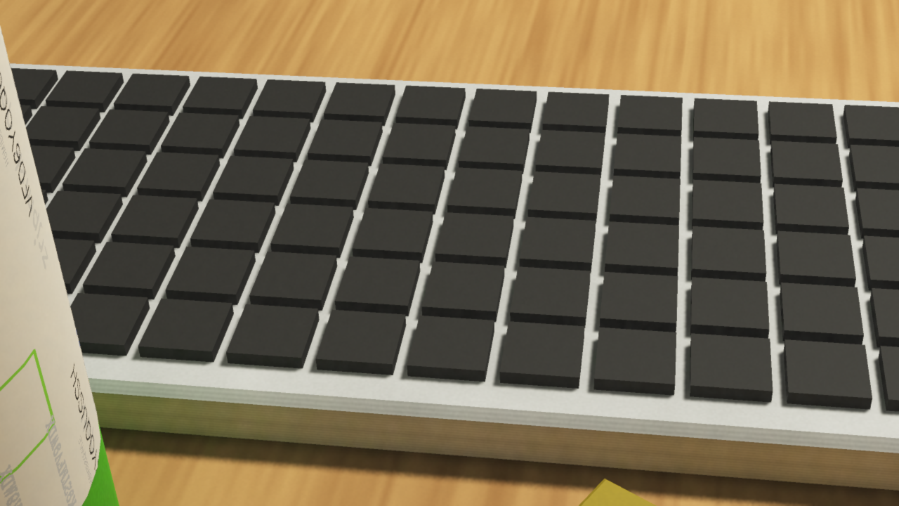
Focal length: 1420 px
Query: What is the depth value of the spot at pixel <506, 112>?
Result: 366 mm
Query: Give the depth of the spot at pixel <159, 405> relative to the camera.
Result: 292 mm
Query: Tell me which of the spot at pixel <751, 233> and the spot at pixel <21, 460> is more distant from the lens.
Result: The spot at pixel <751, 233>
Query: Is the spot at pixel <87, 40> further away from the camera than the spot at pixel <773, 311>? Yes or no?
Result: Yes
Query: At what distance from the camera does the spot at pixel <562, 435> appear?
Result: 281 mm
